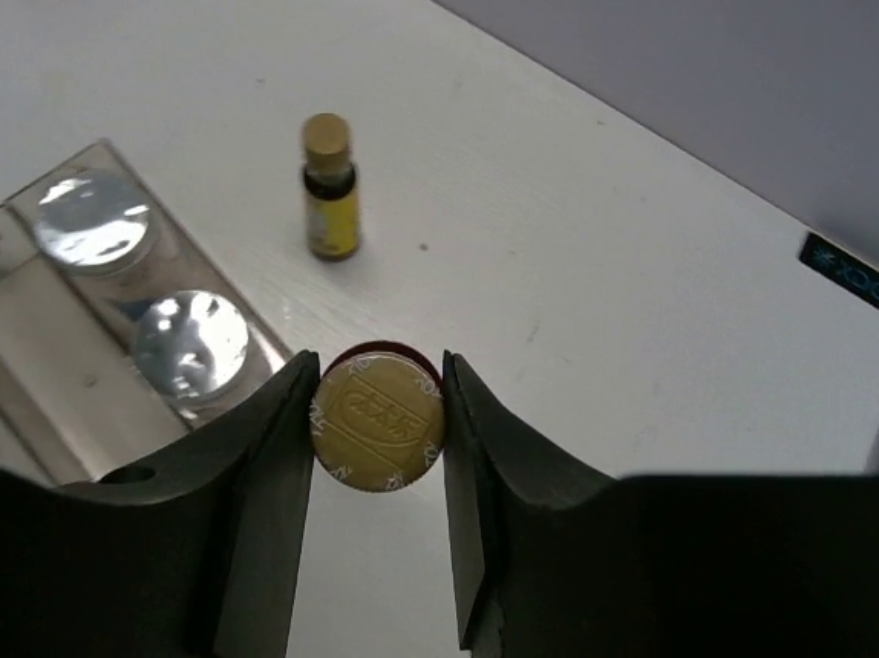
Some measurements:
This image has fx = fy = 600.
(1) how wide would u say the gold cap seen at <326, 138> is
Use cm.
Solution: 2.6 cm.
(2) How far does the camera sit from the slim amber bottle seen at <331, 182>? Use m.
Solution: 0.375 m.
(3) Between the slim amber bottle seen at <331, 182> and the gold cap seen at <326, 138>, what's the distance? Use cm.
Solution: 3.8 cm.
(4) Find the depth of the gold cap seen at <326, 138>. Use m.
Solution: 0.343 m.
